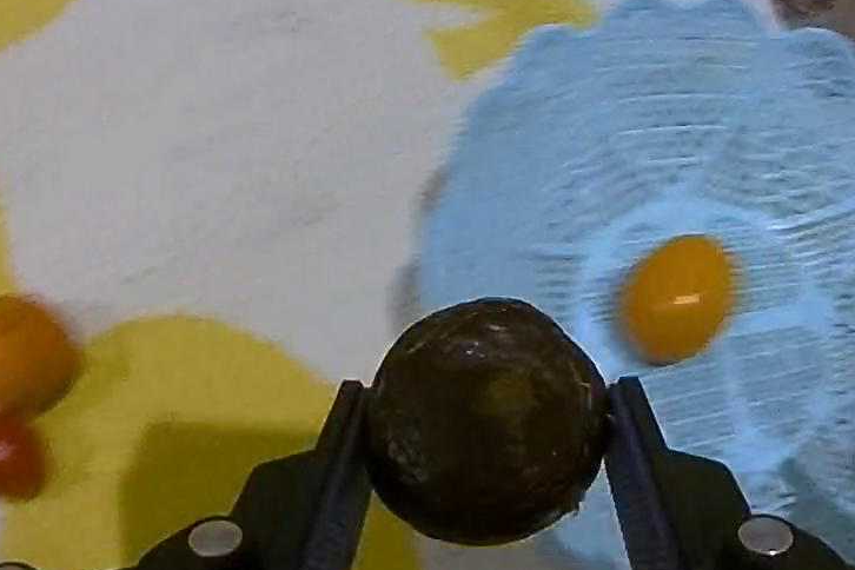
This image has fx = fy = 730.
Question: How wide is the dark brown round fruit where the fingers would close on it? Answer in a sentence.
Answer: Side to side, the width of the dark brown round fruit is about 3.8 centimetres.

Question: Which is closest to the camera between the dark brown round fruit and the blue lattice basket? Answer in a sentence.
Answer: Looking at the dark brown round fruit and the blue lattice basket, the camera sits closer to the dark brown round fruit.

